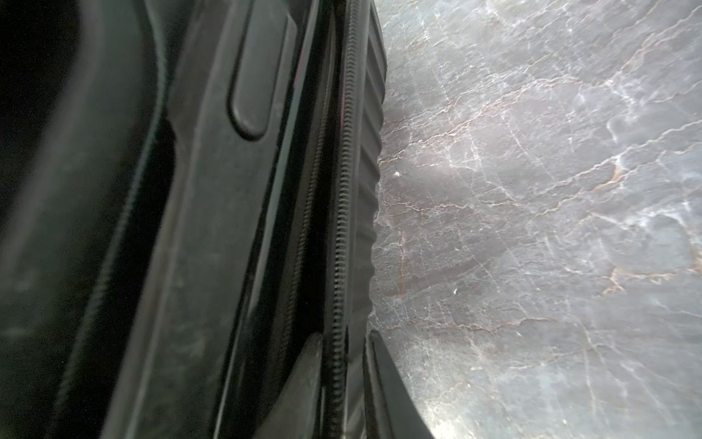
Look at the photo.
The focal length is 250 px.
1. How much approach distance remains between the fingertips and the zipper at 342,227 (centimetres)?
1.3 cm forward.
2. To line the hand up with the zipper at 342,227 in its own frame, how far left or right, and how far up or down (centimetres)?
0.2 cm left and 4.5 cm up.
